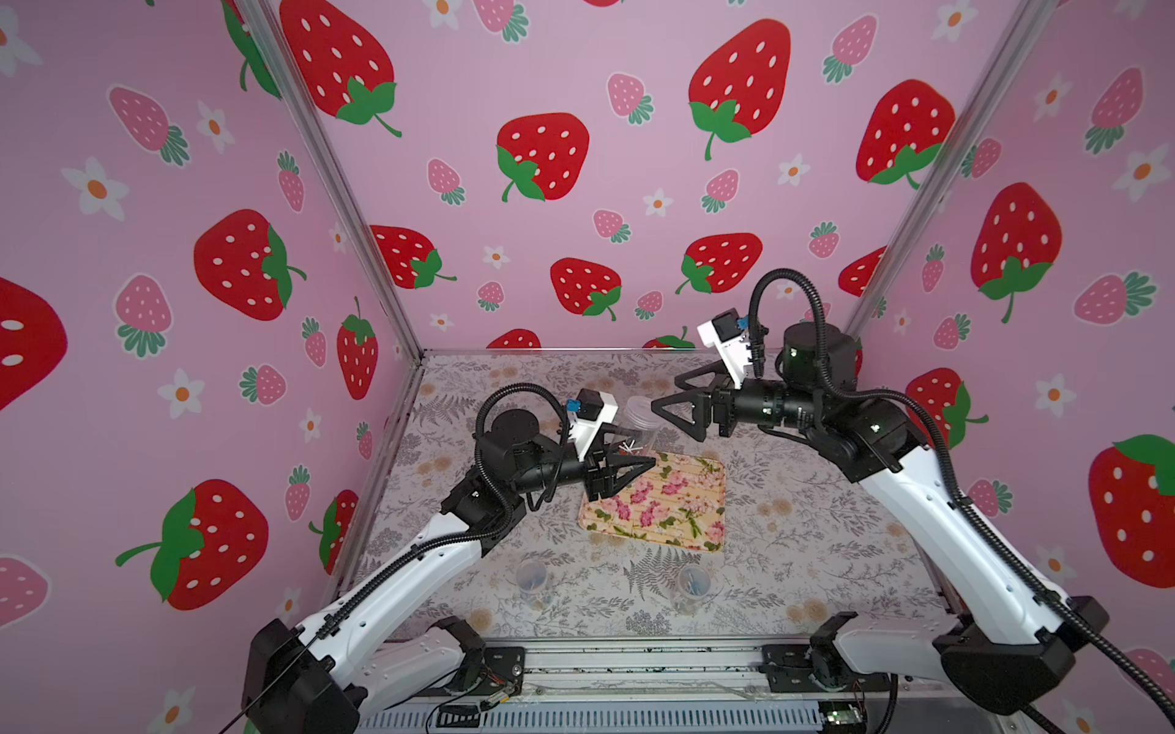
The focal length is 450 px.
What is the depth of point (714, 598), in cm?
83.2
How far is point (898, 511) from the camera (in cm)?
45.1
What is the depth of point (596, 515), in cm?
93.4
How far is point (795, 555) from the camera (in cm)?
88.7
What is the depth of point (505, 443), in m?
0.522
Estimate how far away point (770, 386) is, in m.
0.541
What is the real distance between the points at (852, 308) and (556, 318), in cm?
77.8
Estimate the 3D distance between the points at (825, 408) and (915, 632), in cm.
30.3
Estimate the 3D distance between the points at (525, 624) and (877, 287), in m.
1.086
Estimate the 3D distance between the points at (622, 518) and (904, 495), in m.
0.578
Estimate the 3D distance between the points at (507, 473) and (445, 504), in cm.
8.3
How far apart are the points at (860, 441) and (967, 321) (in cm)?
61.0
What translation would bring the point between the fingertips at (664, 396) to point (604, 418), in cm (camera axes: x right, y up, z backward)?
-8.4, -2.9, 4.9
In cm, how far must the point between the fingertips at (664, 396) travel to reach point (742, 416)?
11.2
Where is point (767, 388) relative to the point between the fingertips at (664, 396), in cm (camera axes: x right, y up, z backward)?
11.3, 0.9, 7.7
